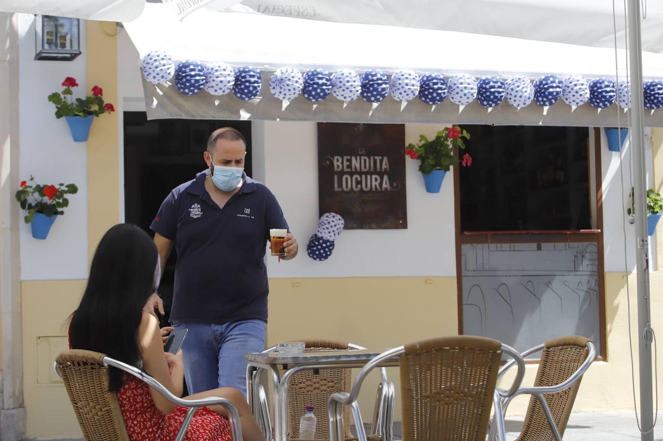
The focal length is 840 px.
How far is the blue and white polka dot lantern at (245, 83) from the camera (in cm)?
605.5
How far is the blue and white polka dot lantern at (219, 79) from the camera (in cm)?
597.3
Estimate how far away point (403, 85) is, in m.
6.355
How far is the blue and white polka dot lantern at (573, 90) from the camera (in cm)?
663.7
